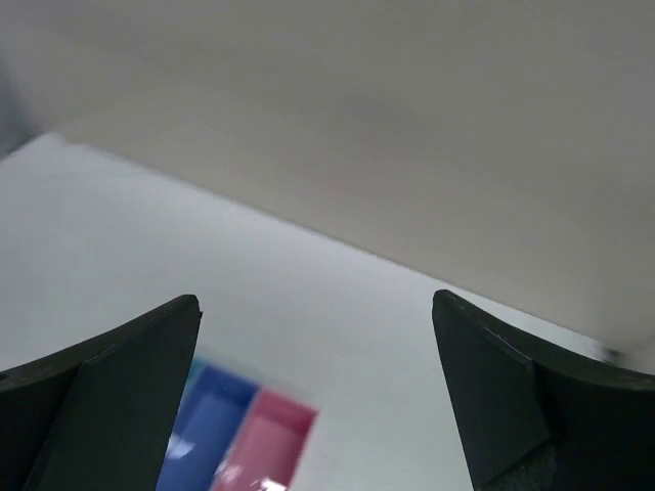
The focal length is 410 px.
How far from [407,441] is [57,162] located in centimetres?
74.7

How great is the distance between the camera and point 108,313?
565mm

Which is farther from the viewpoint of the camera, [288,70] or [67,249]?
[67,249]

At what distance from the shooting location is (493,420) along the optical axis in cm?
9.5

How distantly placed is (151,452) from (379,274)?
1.964 feet

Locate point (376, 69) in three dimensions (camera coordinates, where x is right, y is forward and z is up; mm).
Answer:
(56, 487, 217)

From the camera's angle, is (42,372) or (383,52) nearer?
(42,372)

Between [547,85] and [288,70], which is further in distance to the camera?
[288,70]

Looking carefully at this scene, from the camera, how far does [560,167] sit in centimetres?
48.8

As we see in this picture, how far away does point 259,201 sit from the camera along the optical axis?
2.390 ft

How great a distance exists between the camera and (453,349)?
0.125 metres

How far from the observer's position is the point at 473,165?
1.731 feet

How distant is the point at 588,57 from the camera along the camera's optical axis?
15.76 inches

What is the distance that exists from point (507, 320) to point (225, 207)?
523 mm

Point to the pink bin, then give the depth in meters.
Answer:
(271, 444), 0.496 meters

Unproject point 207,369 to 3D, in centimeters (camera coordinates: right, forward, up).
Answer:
(-14.5, 47.9, -14.4)

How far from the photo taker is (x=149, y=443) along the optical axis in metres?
0.107

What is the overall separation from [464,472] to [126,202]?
26.18 inches
